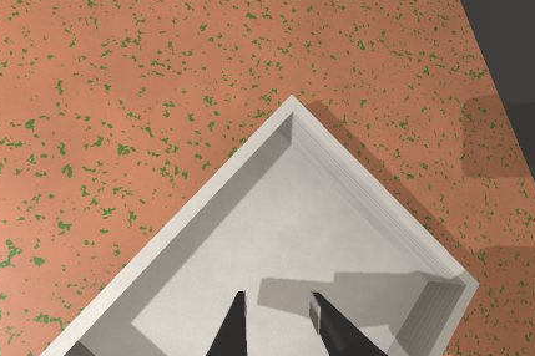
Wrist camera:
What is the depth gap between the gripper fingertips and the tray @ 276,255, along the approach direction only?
About 2.9 centimetres
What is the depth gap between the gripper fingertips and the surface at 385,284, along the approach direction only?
About 4.2 centimetres
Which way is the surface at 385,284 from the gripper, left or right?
Right
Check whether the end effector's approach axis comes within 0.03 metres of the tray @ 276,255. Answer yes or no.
Yes
